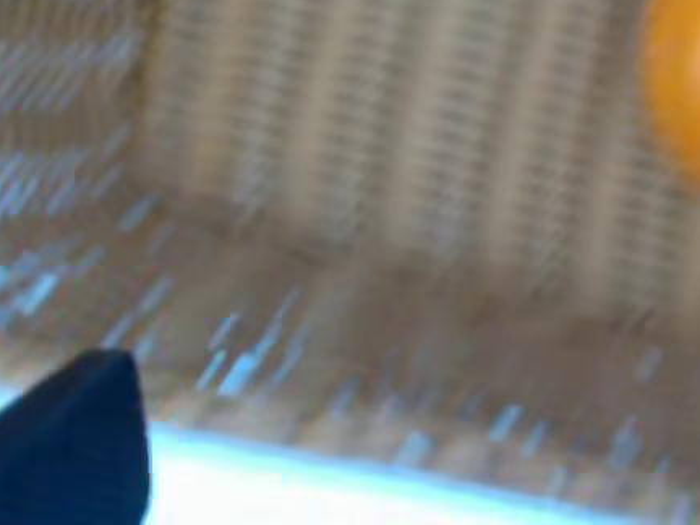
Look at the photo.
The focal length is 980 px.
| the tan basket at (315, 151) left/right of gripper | left |
